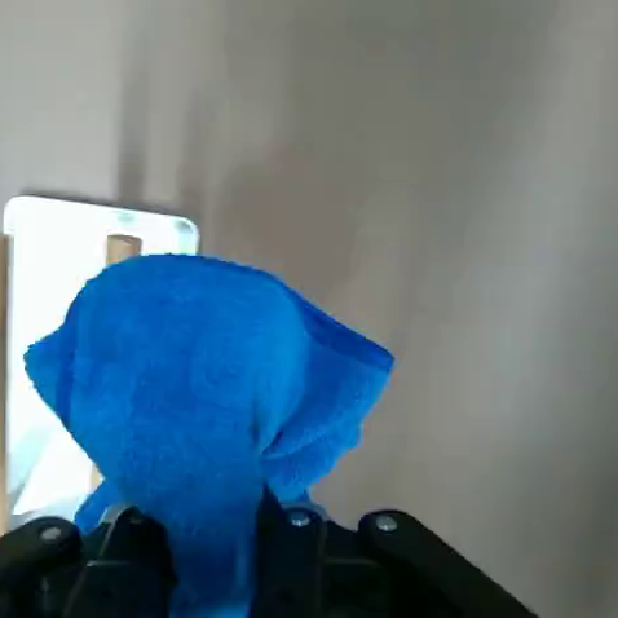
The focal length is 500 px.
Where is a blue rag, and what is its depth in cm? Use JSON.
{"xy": [206, 385], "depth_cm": 12.4}
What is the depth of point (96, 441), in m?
0.121
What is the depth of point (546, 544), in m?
0.367
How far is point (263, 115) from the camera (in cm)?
27.4
